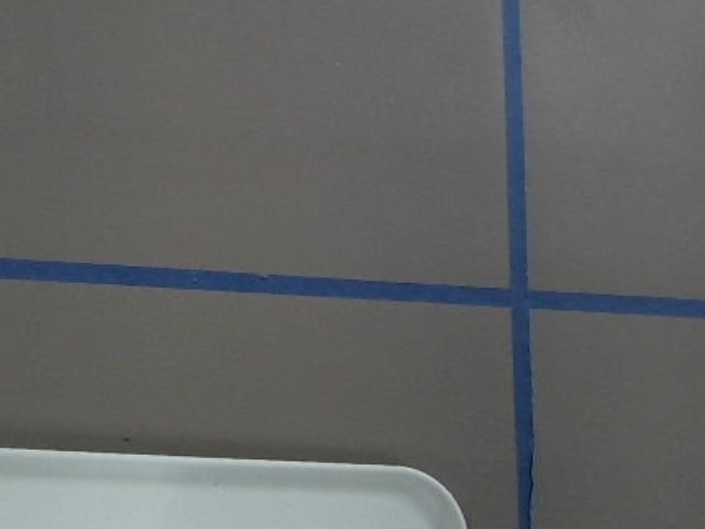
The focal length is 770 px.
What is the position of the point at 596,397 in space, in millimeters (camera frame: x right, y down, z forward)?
(124, 68, 396)

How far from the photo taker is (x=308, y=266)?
1.256 feet

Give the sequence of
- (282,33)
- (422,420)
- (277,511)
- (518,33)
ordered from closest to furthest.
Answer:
(277,511)
(422,420)
(282,33)
(518,33)

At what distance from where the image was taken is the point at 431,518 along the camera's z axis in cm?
36.1

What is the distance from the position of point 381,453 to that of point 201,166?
167 mm

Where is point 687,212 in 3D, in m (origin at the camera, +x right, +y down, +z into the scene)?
(0.184, -0.028, 0.433)

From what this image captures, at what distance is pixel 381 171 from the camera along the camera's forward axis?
403 millimetres

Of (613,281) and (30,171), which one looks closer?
(30,171)

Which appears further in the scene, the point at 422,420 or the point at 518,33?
the point at 518,33

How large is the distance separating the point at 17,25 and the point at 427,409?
0.917 ft

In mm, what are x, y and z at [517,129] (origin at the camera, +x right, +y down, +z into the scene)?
(89, -73, 425)

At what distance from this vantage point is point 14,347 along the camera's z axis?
34.5 cm

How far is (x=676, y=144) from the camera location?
0.442 meters

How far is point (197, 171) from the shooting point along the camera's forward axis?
1.258 ft

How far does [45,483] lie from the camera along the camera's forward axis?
13.08 inches

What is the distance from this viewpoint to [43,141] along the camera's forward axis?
1.219 feet

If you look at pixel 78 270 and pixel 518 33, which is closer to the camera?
pixel 78 270

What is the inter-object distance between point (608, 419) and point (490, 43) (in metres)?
0.211

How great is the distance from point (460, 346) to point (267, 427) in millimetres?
105

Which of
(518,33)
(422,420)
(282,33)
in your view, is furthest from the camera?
(518,33)

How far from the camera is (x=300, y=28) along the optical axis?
414 millimetres

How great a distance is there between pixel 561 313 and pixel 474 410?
0.233 ft

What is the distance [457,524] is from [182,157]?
22.2 centimetres
